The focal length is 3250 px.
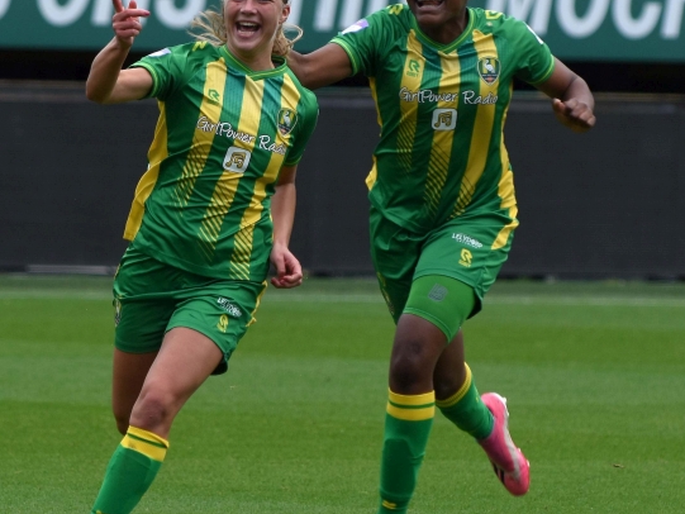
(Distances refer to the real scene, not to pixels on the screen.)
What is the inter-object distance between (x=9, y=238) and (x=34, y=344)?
517 inches

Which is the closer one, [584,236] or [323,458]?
[323,458]

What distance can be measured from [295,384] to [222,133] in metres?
11.2

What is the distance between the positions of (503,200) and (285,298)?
75.3ft

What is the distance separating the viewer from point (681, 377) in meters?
23.6

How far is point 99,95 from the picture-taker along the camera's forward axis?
10.3 meters

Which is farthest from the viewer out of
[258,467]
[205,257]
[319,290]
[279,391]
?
[319,290]

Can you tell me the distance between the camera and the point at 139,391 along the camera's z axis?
1126cm

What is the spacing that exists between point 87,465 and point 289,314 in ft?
51.6

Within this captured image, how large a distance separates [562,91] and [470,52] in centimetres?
76

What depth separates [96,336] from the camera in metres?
27.3

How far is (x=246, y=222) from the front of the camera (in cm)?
1117

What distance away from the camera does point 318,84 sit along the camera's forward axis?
12.0m

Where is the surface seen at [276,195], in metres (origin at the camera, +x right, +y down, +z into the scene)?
(-0.24, -0.22, 11.89)

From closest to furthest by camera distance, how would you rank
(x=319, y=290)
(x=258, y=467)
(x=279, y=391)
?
1. (x=258, y=467)
2. (x=279, y=391)
3. (x=319, y=290)

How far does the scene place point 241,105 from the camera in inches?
438

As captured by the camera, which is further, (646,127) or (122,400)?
(646,127)

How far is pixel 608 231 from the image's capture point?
39995 millimetres

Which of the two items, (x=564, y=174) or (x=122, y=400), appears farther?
(x=564, y=174)

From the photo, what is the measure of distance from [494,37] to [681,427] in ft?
23.3

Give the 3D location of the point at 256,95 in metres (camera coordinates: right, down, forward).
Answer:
(-0.30, -0.56, 11.22)

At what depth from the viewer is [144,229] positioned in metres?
11.2

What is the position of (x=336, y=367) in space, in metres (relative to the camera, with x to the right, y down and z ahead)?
(-0.05, 0.81, 23.89)
